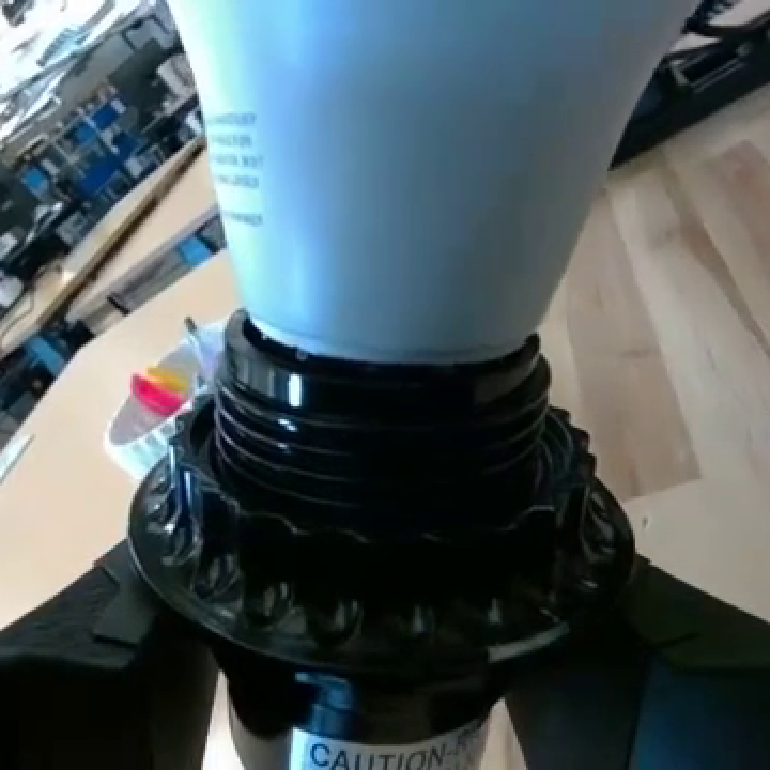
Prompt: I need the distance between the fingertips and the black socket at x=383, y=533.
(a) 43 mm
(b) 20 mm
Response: a

